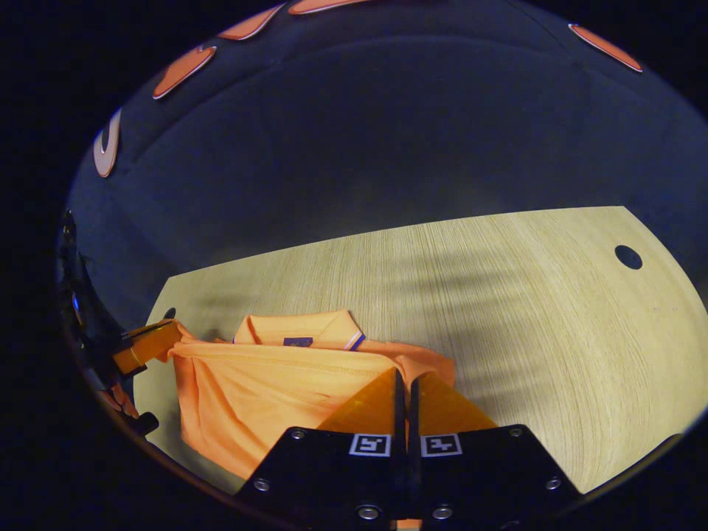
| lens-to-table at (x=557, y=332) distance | 151 mm |
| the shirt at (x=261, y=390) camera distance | 206 mm |
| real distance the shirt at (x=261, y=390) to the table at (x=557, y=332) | 305 mm |
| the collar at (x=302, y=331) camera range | 247 mm |
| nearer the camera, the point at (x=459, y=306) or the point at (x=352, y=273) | the point at (x=459, y=306) |
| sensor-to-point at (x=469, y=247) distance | 266 mm |
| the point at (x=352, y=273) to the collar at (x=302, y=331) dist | 100 mm |
